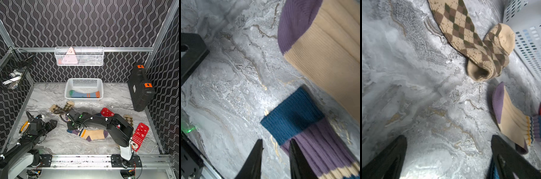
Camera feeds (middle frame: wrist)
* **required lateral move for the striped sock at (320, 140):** right
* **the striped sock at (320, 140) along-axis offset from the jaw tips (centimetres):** 2.1
